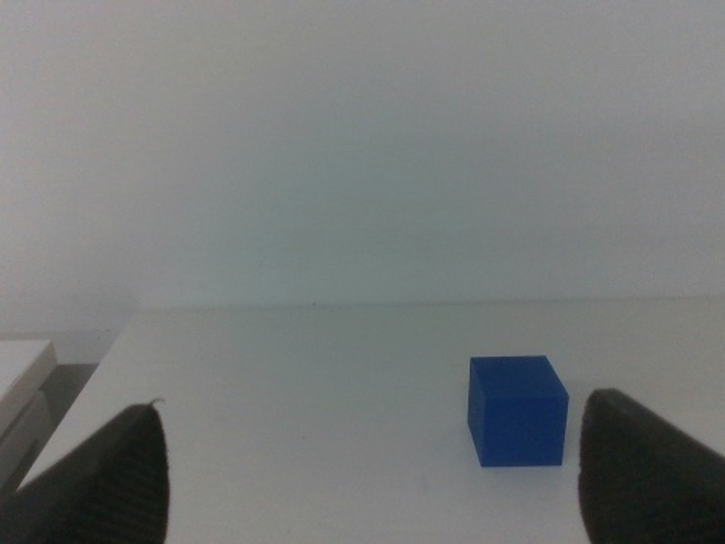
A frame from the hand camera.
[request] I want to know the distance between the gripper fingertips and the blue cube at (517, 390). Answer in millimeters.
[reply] 317 mm
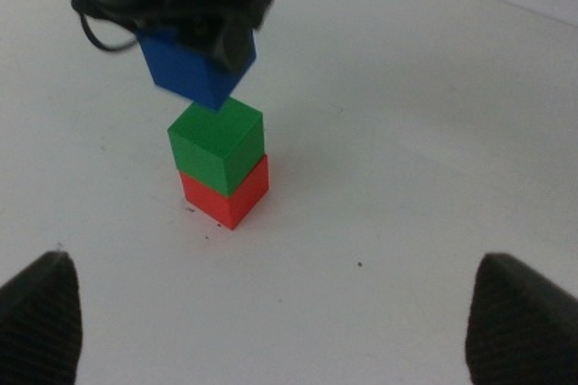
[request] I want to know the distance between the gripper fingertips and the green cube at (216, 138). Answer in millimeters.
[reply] 339 mm
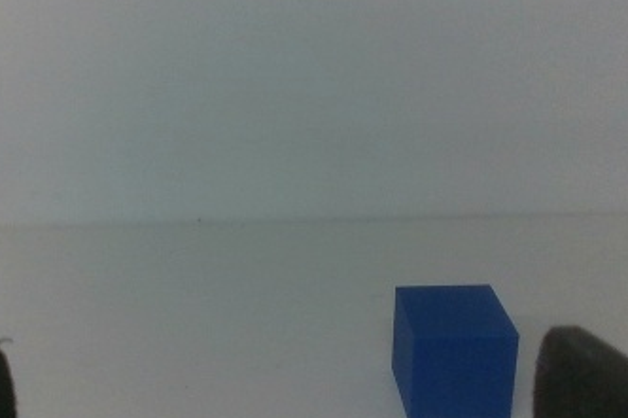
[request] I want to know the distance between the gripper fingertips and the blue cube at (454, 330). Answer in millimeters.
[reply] 314 mm
